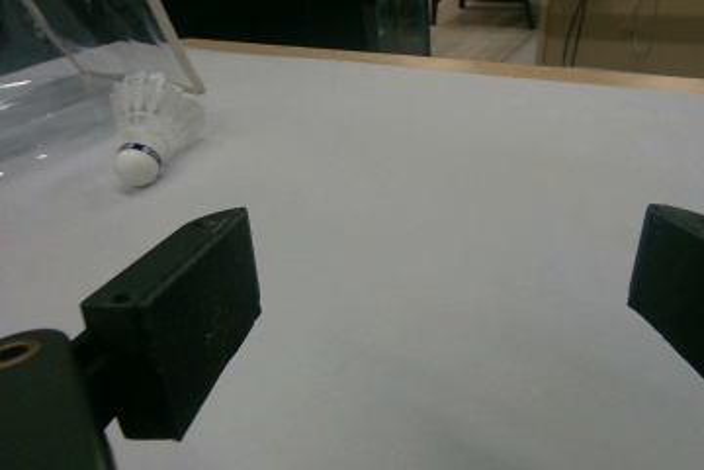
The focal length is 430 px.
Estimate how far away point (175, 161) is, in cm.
32.0
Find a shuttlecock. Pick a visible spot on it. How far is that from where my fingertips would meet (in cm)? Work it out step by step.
Where the fingertips would meet: at (447, 259), depth ≈ 11.2 cm
Shuttlecock: at (151, 122), depth ≈ 30.0 cm
Forward = object depth - fingertip depth = 30.0 - 11.2 = 18.8 cm
Right of the fingertips ≈ -19.5 cm
Down from the fingertips ≈ -8.6 cm
Distance = √(forward² + right² + down²) = √(18.8² + (-19.5)² + (-8.6)²) = 28.4 cm
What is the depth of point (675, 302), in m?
0.09
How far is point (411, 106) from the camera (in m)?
0.37
